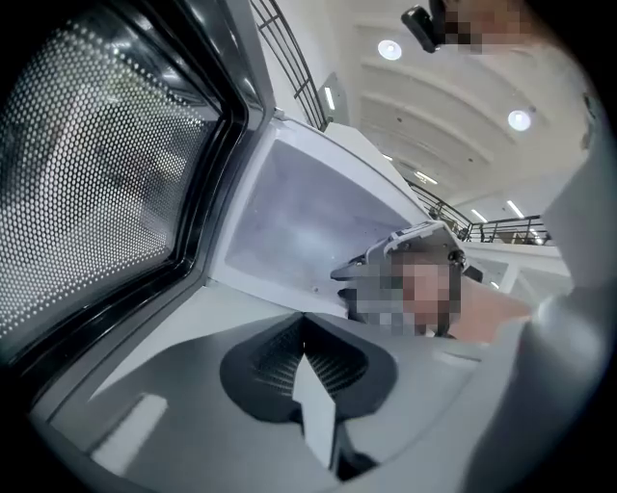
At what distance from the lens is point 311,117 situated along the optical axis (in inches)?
108.87

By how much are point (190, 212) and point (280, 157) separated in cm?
12.2

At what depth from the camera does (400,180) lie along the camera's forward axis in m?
2.549

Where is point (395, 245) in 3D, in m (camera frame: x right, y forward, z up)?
(0.108, 0.159, 0.000)

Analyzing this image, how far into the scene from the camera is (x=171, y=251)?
4.66 inches

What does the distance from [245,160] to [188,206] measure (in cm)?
7.6

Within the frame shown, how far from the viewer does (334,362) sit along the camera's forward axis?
0.239 ft

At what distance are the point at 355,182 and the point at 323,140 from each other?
0.065 meters

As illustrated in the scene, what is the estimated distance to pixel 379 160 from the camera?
2.681 meters

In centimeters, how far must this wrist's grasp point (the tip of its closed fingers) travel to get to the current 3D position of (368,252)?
12.0

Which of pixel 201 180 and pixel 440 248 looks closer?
pixel 201 180

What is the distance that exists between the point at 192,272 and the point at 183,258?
0.020 metres

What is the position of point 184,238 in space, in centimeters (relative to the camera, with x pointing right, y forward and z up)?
(-12.7, 12.7, 0.7)

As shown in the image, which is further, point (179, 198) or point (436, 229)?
point (436, 229)

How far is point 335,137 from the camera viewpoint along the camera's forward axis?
9.796ft

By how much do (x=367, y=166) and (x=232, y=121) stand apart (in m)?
0.156

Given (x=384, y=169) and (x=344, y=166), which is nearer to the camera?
(x=344, y=166)

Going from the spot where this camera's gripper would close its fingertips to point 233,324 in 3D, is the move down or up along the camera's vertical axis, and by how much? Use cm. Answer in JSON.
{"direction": "down", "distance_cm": 6.8}

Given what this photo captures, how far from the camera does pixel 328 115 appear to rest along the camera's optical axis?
122.83 inches

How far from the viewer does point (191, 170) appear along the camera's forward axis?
0.315 ft

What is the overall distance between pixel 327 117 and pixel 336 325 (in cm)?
467.2

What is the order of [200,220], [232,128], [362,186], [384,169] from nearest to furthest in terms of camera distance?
[232,128] < [200,220] < [362,186] < [384,169]

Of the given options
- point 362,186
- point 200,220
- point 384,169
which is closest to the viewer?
point 200,220

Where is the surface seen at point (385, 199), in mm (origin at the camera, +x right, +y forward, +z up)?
(110, 183, 63)

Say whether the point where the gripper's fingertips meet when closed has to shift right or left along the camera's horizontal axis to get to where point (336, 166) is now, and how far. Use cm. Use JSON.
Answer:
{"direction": "right", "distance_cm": 2.9}

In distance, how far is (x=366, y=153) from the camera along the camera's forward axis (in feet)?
9.025

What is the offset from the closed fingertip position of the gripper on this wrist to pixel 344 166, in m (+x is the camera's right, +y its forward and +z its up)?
(0.039, 0.052, 0.150)
